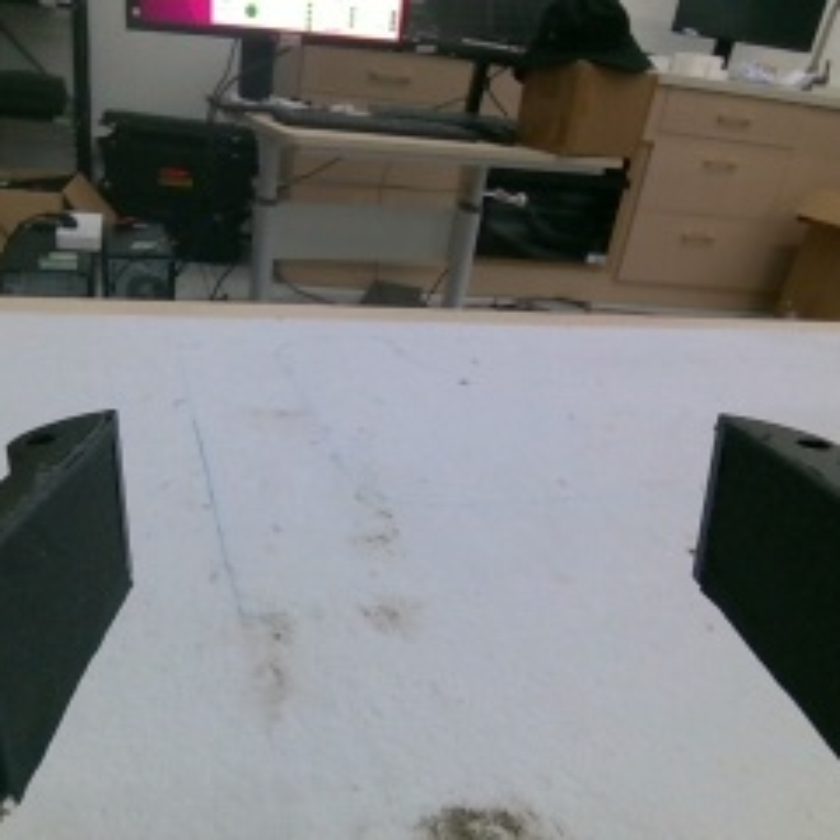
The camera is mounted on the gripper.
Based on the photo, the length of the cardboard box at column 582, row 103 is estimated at 28cm.
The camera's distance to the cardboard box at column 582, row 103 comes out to 156cm.
